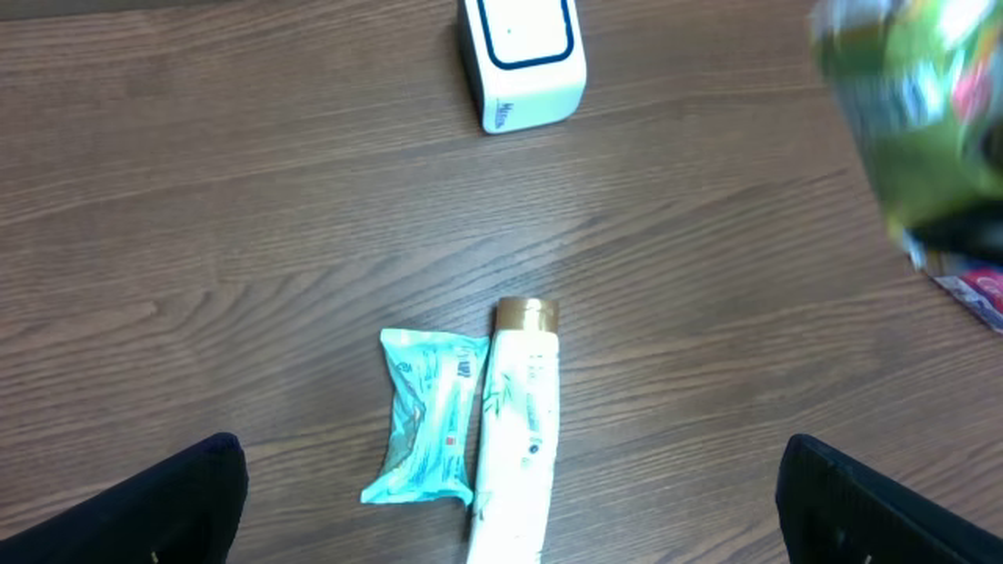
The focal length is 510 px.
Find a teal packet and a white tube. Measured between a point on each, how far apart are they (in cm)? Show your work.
Teal packet: pixel (433, 359), depth ~ 38.1 cm
White tube: pixel (521, 384), depth ~ 36.9 cm
Offset across the image ~ 6.7 cm
Depth offset = 38.1 - 36.9 = 1.2 cm
Distance = sqrt(offset across the image**2 + depth offset**2) = sqrt(6.7**2 + 1.2**2) = 6.8 cm
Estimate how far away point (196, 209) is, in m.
0.406
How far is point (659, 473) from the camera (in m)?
0.418
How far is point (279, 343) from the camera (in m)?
0.395
